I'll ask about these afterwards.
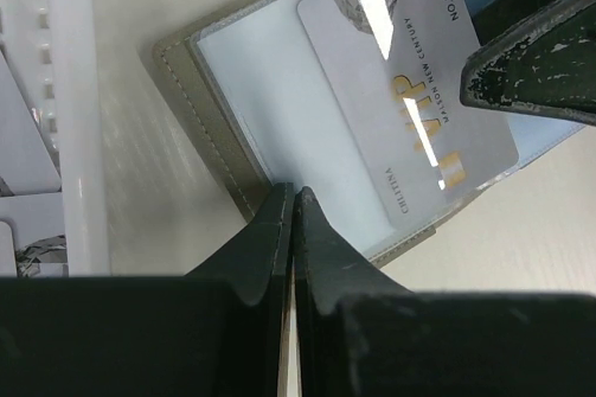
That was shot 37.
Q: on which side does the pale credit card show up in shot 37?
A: Right.
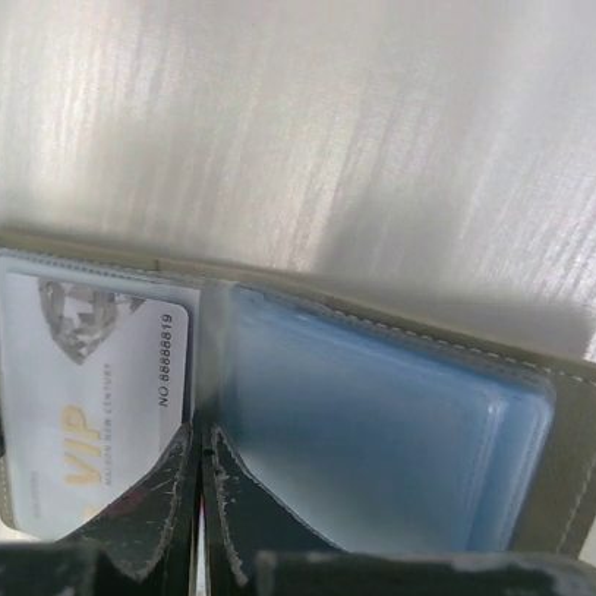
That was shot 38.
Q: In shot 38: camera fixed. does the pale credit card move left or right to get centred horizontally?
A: Right.
